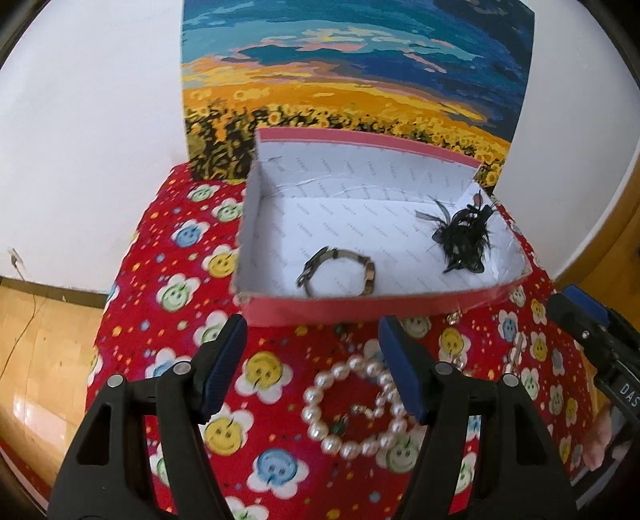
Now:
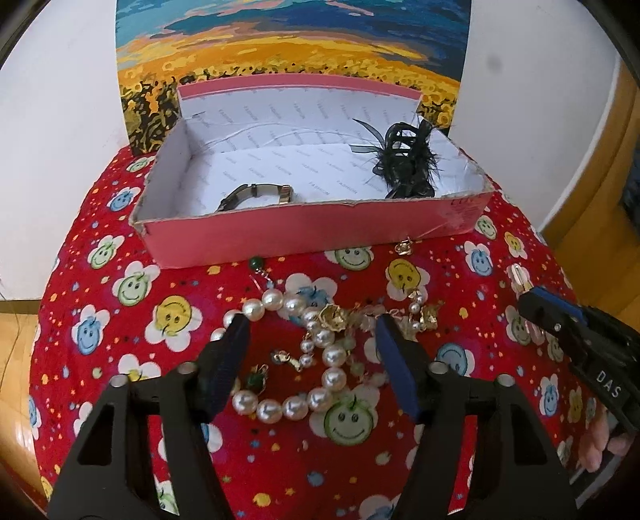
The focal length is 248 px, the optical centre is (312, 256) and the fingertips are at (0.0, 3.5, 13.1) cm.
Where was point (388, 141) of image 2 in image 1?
[454, 220]
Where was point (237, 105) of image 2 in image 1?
[314, 156]
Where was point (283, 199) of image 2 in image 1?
[369, 277]
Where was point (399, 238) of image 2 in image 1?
[452, 311]
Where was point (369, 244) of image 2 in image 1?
[428, 315]
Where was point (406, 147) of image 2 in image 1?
[467, 225]
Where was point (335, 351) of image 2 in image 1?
[400, 405]
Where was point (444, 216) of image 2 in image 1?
[490, 296]
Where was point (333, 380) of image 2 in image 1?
[397, 427]
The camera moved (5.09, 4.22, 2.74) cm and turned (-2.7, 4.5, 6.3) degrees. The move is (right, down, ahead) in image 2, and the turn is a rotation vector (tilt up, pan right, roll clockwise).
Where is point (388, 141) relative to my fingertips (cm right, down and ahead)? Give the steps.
In image 1: (454, 220)
Lens distortion: too large to triangulate
Depth ≈ 19.5 cm
Right of the camera ≈ 6.7 cm
Down from the camera ≈ -10.2 cm
From the fingertips = (right, down, depth) − fingertips = (6.7, -10.2, 19.5) − (0.0, 3.5, 13.1) = (6.7, -13.7, 6.4) cm
Is that point where the fingertips would close? no
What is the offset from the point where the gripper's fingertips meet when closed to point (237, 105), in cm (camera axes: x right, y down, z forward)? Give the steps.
In image 1: (314, 156)
Lens distortion: too large to triangulate
Depth ≈ 22.1 cm
Right of the camera ≈ -8.0 cm
Down from the camera ≈ -16.1 cm
From the fingertips = (right, down, depth) − fingertips = (-8.0, -16.1, 22.1) − (0.0, 3.5, 13.1) = (-8.0, -19.6, 9.0) cm
Is that point where the fingertips would close? no
